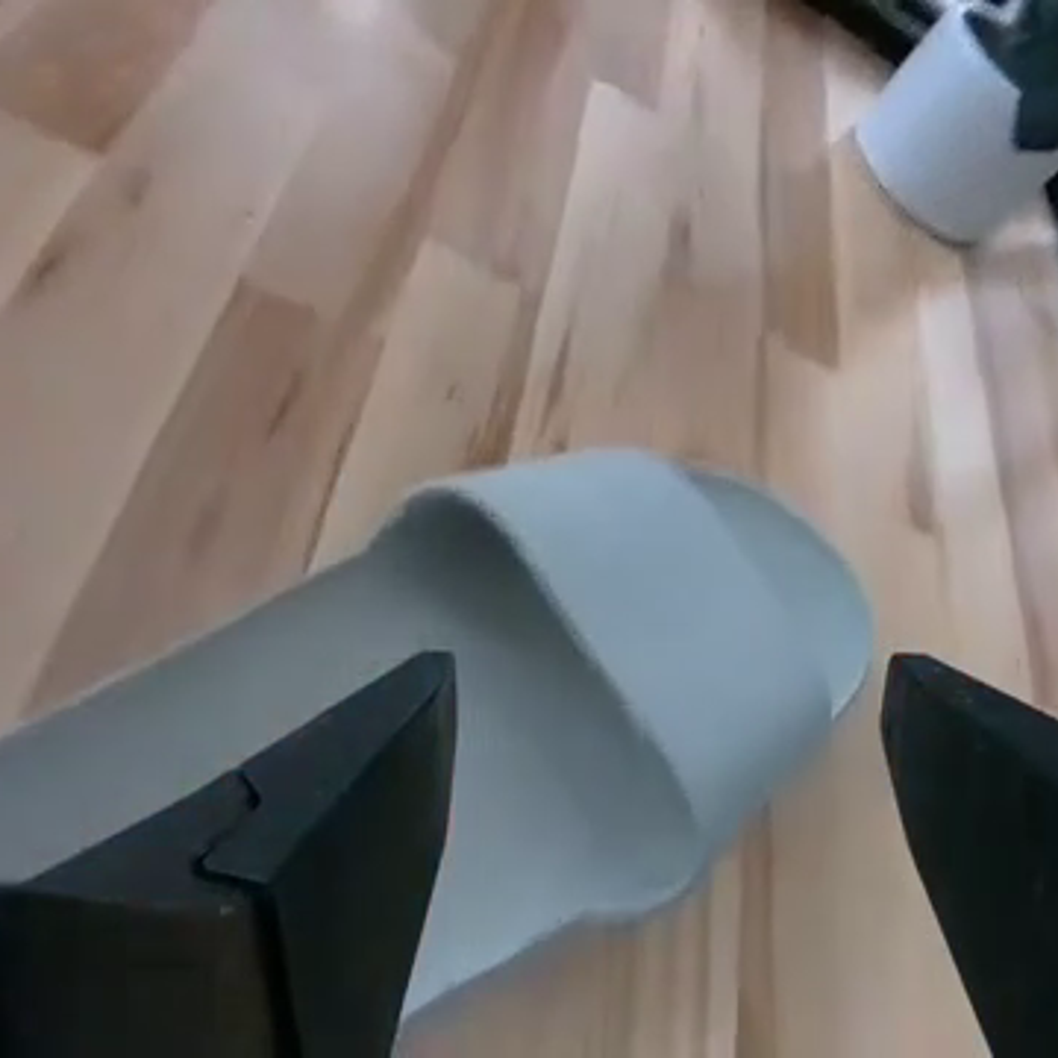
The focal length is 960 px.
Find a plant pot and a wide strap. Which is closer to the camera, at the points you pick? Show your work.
Plant pot: pixel (953, 171), depth ≈ 47.2 cm
Wide strap: pixel (677, 618), depth ≈ 20.4 cm
Depths: 20.4 < 47.2
Closer to the camera: wide strap
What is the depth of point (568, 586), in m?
0.191
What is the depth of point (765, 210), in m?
0.426
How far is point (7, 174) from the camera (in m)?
0.243
